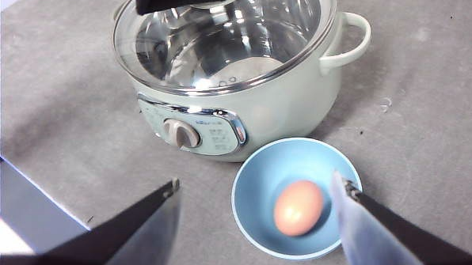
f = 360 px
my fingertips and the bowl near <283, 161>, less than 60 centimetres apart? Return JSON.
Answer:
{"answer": true}
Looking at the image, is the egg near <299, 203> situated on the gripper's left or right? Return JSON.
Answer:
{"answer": "right"}
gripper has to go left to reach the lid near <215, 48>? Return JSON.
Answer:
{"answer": true}
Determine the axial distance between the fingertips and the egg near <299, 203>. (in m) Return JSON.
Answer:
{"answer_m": 0.171}
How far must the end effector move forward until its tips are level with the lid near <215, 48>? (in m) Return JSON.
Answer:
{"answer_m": 0.366}
